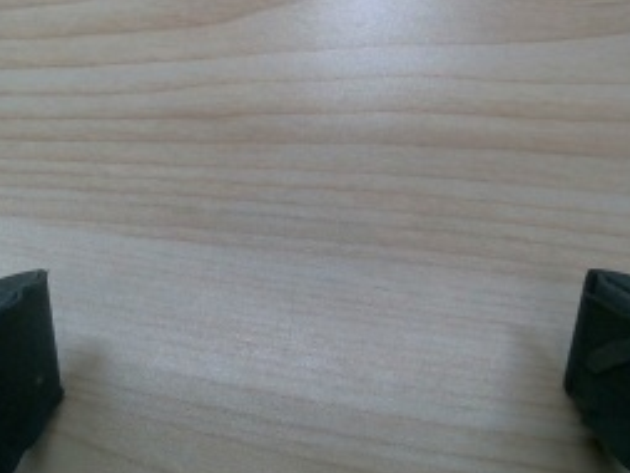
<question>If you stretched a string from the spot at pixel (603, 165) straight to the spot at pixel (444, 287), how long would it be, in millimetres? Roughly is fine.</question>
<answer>approx. 49 mm</answer>
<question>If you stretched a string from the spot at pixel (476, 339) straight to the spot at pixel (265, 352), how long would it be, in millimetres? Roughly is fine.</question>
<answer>approx. 40 mm</answer>
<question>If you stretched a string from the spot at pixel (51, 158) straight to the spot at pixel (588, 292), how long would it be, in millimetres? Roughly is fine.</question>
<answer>approx. 107 mm</answer>
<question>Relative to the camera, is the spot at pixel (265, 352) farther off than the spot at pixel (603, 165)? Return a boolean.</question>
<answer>false</answer>
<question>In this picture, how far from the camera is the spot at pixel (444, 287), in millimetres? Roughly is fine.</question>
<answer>approx. 108 mm</answer>
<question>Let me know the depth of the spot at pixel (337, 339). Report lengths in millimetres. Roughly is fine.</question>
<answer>approx. 101 mm</answer>
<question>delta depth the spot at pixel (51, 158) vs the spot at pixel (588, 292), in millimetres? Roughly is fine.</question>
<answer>approx. 34 mm</answer>
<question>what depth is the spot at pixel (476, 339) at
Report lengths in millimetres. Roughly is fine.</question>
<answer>approx. 104 mm</answer>
